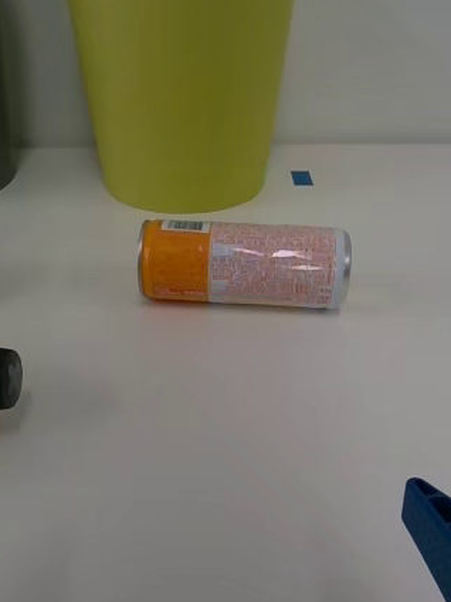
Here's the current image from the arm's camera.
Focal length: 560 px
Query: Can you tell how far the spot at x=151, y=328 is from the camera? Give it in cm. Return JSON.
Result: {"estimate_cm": 36}
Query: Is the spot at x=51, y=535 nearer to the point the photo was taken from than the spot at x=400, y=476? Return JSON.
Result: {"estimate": true}
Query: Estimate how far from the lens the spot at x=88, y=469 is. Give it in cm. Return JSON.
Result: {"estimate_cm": 26}
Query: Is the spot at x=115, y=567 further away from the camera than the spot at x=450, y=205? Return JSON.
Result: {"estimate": false}
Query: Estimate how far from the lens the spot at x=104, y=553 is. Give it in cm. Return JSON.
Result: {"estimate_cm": 23}
